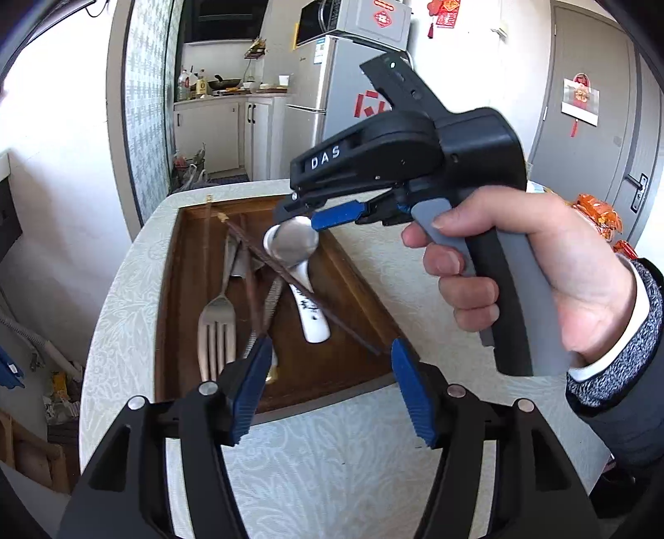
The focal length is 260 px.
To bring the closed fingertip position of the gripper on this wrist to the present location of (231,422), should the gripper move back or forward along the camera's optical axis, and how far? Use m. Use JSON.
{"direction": "back", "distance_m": 0.064}

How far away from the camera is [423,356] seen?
0.660ft

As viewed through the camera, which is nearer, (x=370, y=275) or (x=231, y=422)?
(x=231, y=422)

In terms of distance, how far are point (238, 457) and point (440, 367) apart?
6.76 inches

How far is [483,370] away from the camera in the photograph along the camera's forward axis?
7.52 inches

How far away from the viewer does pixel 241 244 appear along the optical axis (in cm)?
25.8

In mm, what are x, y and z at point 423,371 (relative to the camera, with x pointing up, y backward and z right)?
(-37, -88, 36)

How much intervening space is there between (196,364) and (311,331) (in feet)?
0.30

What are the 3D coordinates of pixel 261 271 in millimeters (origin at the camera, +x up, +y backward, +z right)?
(3, -235, -65)

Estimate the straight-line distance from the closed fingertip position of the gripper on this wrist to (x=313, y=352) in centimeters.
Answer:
6.2

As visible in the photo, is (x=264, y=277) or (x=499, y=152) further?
(x=264, y=277)

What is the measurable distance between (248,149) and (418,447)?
79.56 inches

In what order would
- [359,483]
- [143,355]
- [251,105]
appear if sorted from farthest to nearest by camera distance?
1. [251,105]
2. [143,355]
3. [359,483]

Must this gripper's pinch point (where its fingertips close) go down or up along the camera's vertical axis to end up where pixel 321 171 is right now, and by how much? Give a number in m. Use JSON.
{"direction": "up", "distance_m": 0.088}

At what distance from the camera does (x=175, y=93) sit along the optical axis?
4.482 feet

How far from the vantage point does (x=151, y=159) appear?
943 mm

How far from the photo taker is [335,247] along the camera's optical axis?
26.5 cm

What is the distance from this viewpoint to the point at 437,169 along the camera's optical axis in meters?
0.10

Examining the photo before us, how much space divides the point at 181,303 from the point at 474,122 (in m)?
0.24

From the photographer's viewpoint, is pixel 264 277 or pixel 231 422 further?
pixel 264 277

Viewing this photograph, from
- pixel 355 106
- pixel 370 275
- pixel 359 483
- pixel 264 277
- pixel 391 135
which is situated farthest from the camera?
pixel 355 106

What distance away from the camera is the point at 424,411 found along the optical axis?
2.85 inches

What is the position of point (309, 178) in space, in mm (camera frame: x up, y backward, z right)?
(52, -130, -11)

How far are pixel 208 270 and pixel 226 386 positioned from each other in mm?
185

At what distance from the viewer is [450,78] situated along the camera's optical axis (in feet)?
2.26

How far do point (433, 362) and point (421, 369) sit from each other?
126 millimetres

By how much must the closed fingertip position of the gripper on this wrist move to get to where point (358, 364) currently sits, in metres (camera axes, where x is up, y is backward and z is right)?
(-0.033, -0.052, 0.022)
